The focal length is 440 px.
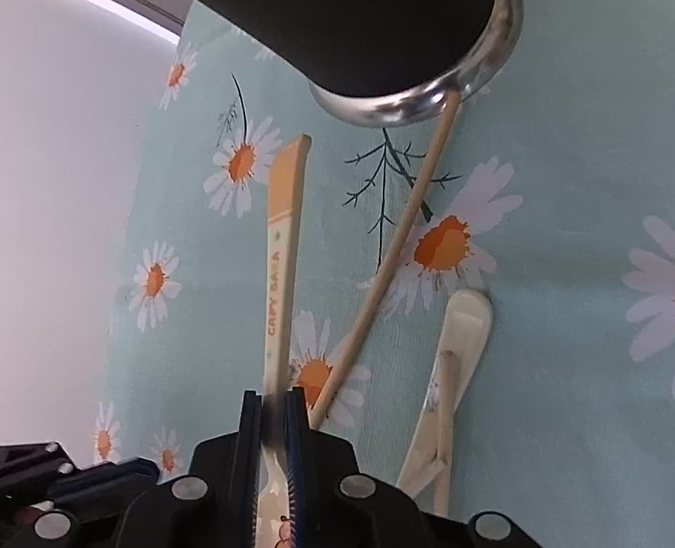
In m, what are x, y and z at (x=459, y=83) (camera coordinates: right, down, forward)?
(0.052, -0.077, 0.163)

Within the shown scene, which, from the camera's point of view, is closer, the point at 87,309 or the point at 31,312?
the point at 31,312

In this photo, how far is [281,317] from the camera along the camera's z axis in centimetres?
12.3

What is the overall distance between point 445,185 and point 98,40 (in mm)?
1584

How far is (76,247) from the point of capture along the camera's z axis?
4.030 feet

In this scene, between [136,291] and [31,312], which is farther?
[31,312]

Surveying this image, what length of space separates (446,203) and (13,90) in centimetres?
144.9

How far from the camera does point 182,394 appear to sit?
23.1cm

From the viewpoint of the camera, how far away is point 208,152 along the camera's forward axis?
0.878 feet

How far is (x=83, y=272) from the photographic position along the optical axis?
4.100 feet

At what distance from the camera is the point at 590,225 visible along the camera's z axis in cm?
12.8

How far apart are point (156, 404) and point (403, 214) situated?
0.19 meters

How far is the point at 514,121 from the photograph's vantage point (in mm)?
151

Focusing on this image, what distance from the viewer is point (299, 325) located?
0.631 ft

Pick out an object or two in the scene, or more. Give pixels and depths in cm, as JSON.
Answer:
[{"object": "orange-tipped handle", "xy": [283, 265], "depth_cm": 12.4}]

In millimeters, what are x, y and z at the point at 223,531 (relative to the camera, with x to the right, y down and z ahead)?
(-19, 46, 66)

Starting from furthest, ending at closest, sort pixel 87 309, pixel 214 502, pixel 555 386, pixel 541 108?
pixel 87 309, pixel 541 108, pixel 555 386, pixel 214 502
